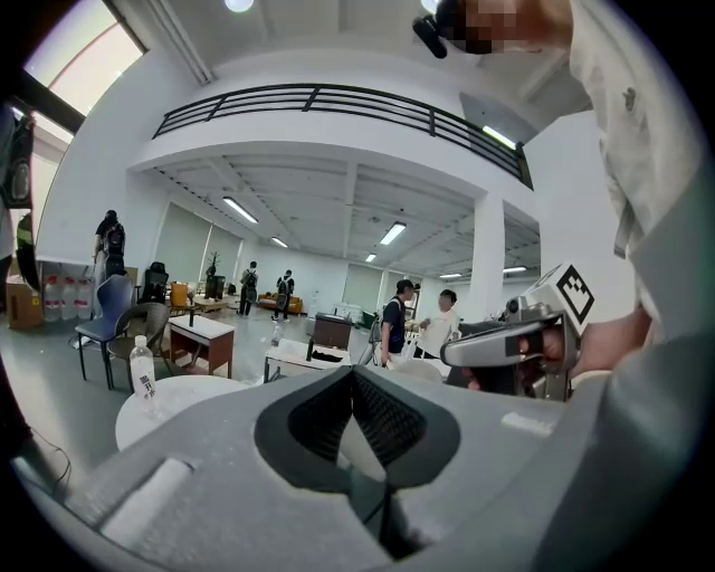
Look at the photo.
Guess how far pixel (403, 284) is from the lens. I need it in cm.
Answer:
about 198.0 centimeters
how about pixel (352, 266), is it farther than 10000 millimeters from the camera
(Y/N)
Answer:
N
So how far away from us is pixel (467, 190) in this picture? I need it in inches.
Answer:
about 58.3 inches
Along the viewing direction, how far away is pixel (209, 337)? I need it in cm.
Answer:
about 121.3 centimeters
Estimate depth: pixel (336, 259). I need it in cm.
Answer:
about 488.0 centimeters
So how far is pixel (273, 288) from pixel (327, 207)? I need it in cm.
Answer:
about 300.2 centimeters
